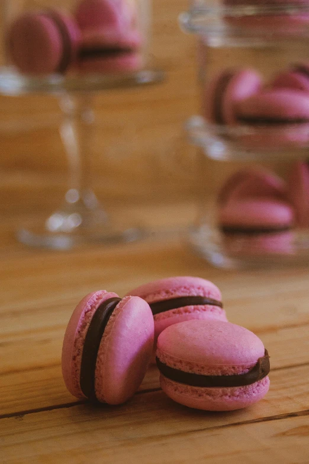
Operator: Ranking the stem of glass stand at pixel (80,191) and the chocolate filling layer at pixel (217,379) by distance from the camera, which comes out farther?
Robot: The stem of glass stand.
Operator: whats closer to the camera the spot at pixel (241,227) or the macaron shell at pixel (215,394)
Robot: The macaron shell at pixel (215,394).
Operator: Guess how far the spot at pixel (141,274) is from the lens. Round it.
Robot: Roughly 64 cm.
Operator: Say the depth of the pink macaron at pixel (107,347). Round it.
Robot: Roughly 40 cm.
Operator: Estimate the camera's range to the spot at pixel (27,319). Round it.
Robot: Roughly 54 cm.
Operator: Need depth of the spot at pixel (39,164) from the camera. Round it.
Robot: Roughly 87 cm.
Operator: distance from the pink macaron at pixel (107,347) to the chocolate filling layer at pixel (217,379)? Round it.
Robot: Roughly 4 cm.
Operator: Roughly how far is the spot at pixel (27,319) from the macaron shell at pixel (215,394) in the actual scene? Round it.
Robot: Roughly 17 cm.
